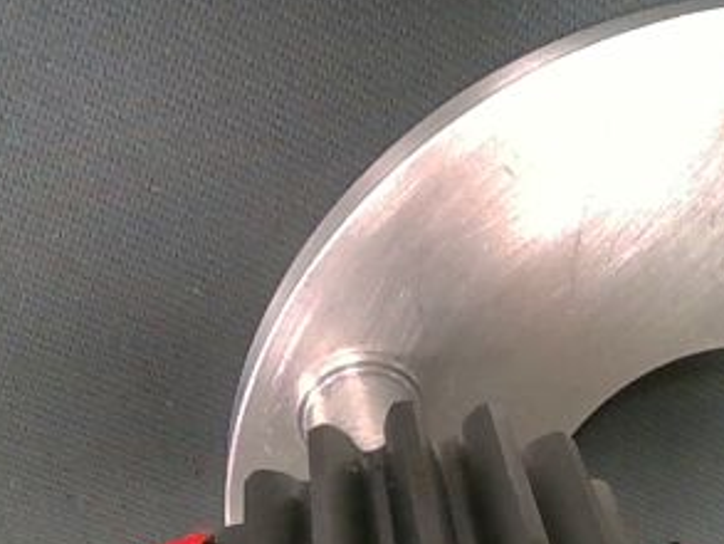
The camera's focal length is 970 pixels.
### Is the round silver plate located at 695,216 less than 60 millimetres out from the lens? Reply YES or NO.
NO

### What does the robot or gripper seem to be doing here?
It seems to be positioning dark ridged fingers or a toothed part at a small round metal feature on the plate.

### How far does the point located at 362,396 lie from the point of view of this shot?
119 millimetres

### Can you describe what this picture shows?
A close-up from above shows part of a round, shiny silver metal plate with a large opening and a short metal peg or post, with dark ridged gripper fingers or teeth at the bottom edge and a bit of red in the corner.

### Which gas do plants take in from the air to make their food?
Plants take in carbon dioxide.

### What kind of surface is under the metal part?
It is a plain dark grey surface with a fine, fabric-like texture.

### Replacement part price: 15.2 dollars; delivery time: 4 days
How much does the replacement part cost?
The replacement part costs 15.2 dollars.

